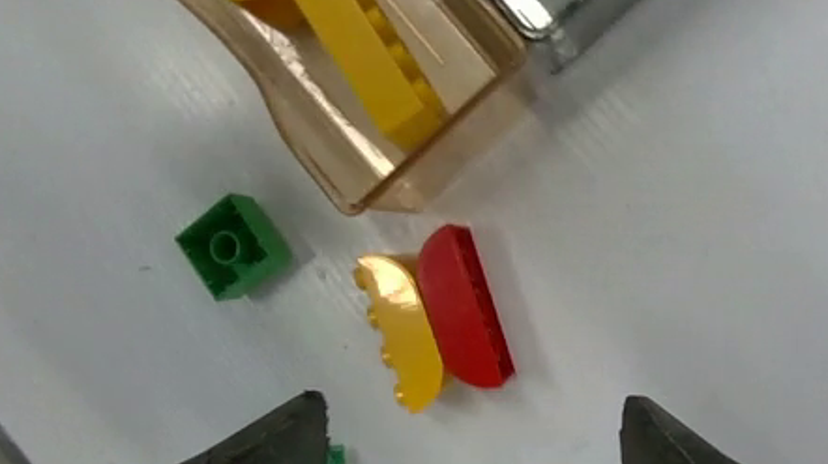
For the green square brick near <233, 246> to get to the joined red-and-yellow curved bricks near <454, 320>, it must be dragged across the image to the right.
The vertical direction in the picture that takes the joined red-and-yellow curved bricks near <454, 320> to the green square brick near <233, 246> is up.
